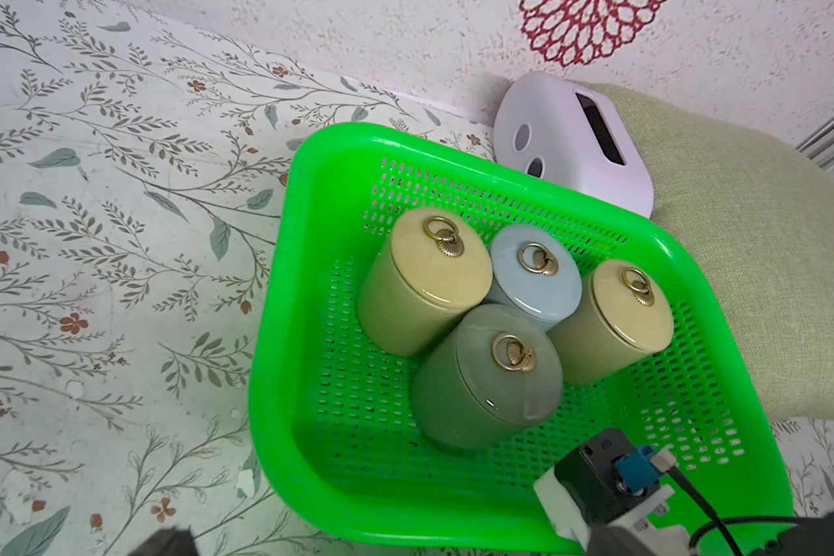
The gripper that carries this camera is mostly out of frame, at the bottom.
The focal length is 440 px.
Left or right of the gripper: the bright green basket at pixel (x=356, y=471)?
left
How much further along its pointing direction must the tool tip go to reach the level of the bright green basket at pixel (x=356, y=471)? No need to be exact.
0.15 meters
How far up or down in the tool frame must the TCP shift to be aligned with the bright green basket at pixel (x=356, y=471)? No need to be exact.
down: 0.14 meters
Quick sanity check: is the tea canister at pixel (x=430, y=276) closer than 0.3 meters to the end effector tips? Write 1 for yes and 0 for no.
1
